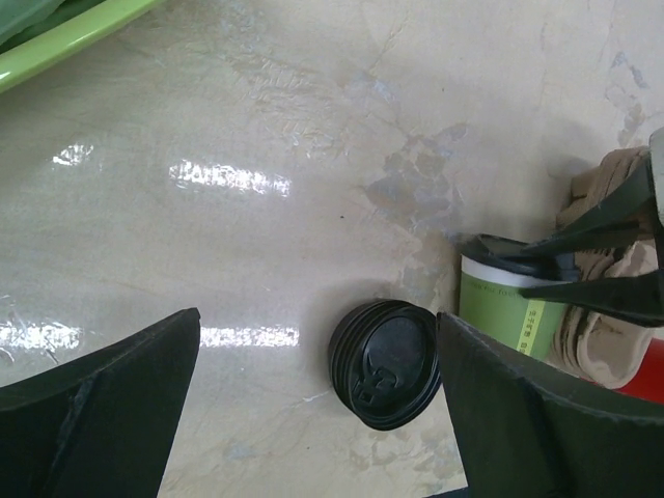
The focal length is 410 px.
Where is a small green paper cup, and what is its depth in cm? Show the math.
Pixel: (524, 324)
Edges: (460, 296), (559, 323)
Span in pixels = √((559 - 460)² + (323 - 296)²) = 103 px
Actual span ≈ 7.7 cm
Distance from the camera = focal length · actual span / span in pixels = 410 · 7.7 / 103 = 30.7 cm
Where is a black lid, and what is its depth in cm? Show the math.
Pixel: (381, 352)
Edges: (378, 301), (388, 429)
Span in pixels = √((388 - 378)² + (429 - 301)²) = 128 px
Actual span ≈ 9.5 cm
Distance from the camera = focal length · actual span / span in pixels = 410 · 9.5 / 128 = 30.4 cm
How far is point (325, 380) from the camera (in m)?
0.312
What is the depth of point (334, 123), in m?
0.296
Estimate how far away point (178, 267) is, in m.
0.258
